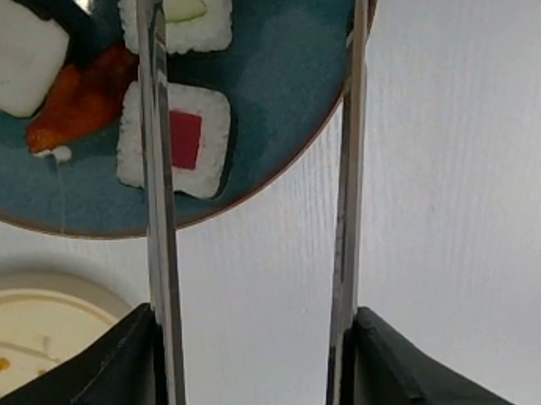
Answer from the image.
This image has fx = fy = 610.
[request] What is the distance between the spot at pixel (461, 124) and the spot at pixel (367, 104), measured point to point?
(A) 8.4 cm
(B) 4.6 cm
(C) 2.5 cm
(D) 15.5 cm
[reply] B
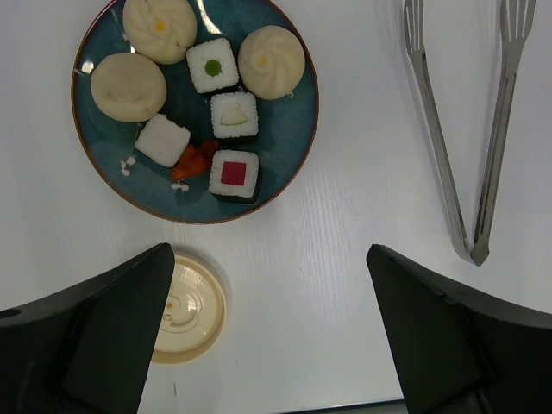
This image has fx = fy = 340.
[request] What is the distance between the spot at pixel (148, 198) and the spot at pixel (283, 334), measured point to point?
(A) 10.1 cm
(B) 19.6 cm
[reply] B
